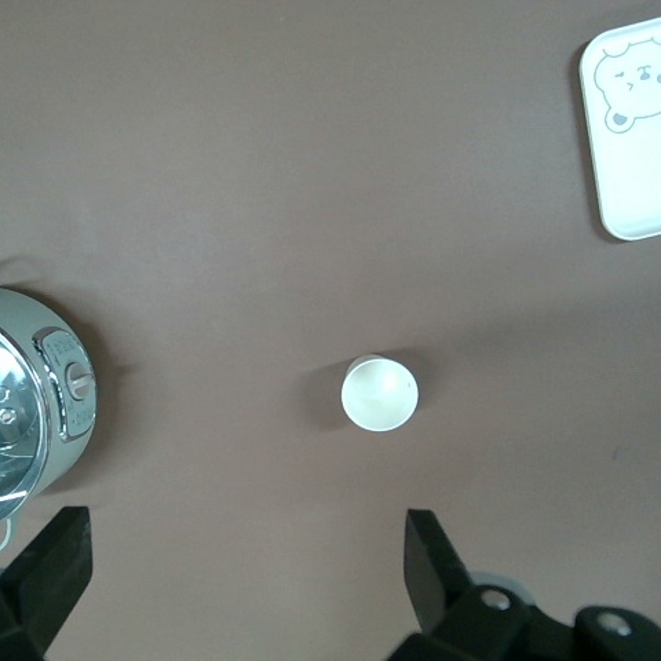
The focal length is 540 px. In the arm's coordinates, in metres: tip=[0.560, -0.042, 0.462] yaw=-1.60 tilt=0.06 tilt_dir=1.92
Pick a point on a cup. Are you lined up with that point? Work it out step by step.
Cup: at (379, 391)
Spot straight below the gripper: (294, 345)
Gap right in the image ~ 0.090 m
Gap up in the image ~ -0.039 m
Image right, in the arm's axes = (cos(yaw), sin(yaw)) = (cos(-1.60), sin(-1.60)) = (-0.029, -1.000)
Image up, in the arm's axes = (-sin(yaw), cos(yaw)) = (1.000, -0.029)
Move = gap right * image right + gap up * image up = 0.090 * (-0.029, -1.000) + (-0.039) * (1.000, -0.029) = (-0.042, -0.089) m
New position = tip + move = (0.560, -0.042) + (-0.042, -0.089) = (0.518, -0.131) m
Distance to move = sqrt((-0.042)**2 + (-0.089)**2) = 0.098 m
Lined up (within 0.02 m)? 0.098 >= 0.02, so no
